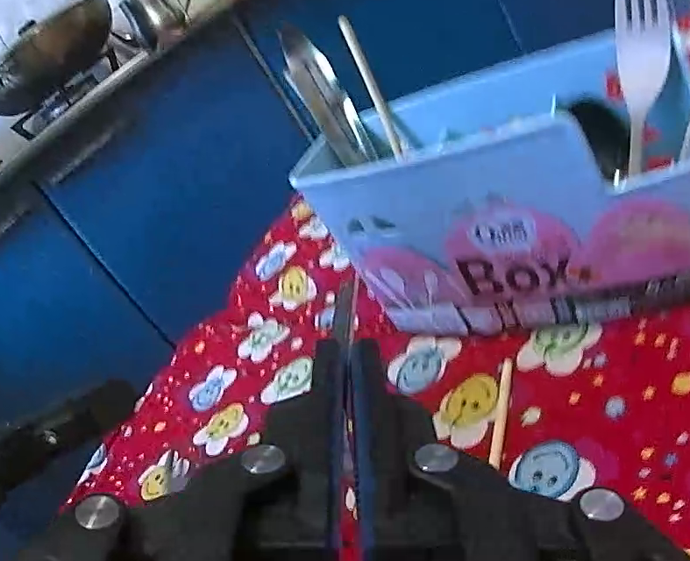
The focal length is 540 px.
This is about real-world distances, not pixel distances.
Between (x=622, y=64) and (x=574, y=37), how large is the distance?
3.299ft

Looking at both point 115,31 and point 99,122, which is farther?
point 115,31

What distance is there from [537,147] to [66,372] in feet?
2.626

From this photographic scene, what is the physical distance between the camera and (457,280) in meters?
0.252

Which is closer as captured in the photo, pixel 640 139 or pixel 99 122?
pixel 640 139

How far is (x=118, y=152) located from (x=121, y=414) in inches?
24.03

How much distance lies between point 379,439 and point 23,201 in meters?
0.747

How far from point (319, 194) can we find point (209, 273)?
0.605 meters

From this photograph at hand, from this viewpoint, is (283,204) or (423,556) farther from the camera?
(283,204)

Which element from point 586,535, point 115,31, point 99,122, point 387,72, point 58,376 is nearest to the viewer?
point 586,535

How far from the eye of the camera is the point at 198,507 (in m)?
0.072

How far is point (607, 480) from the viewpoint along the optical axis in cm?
17.5

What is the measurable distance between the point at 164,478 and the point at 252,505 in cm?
26.9

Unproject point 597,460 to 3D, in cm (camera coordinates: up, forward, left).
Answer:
(-7.2, 18.4, -9.6)

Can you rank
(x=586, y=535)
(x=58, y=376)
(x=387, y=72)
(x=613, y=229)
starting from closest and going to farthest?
(x=586, y=535), (x=613, y=229), (x=58, y=376), (x=387, y=72)

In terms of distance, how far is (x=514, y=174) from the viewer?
19.7cm

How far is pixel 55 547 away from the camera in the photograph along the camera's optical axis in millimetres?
61

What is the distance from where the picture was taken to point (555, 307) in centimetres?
24.0

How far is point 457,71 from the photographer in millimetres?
909

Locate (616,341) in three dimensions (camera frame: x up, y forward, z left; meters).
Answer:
(-0.030, 0.219, -0.121)

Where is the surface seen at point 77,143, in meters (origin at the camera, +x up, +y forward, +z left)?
(0.185, 0.674, 0.378)

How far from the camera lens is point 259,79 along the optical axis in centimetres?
76.1

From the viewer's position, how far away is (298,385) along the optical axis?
31.9 cm
